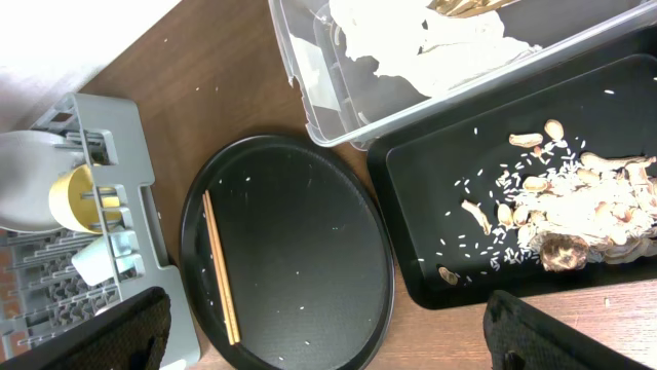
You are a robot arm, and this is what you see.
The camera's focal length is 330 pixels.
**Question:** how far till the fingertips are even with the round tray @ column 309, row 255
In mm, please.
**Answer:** Approximately 297 millimeters.

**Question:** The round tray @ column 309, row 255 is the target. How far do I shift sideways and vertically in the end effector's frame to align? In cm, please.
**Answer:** Shift 2.4 centimeters to the left and 20.2 centimeters down.

